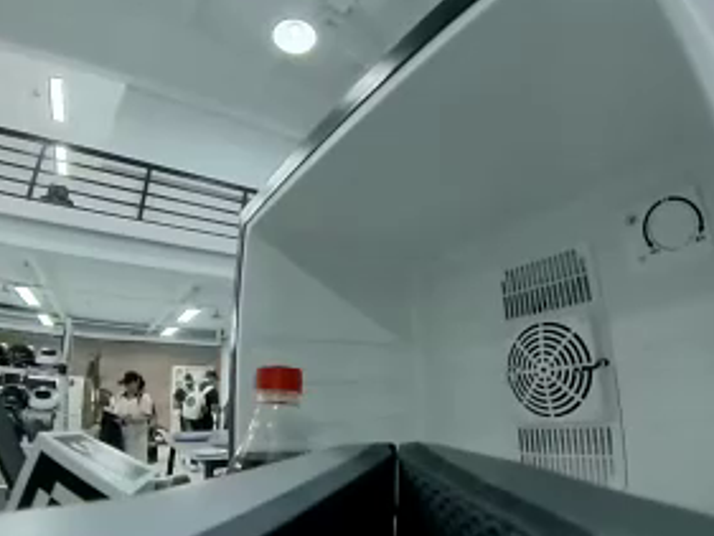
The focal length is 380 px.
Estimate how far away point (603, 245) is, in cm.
29.9
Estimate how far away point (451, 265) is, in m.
0.43
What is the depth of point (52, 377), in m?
2.89
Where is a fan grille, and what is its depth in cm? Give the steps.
Position in the image: (555, 369)
Edges: (517, 336), (583, 403)
Size in pixels = sqrt((583 - 517)^2 + (403 - 336)^2) = 94 px
True size: about 8.2 cm
Depth = focal length * true size / size in pixels = 380 * 8.2 / 94 = 33.1 cm
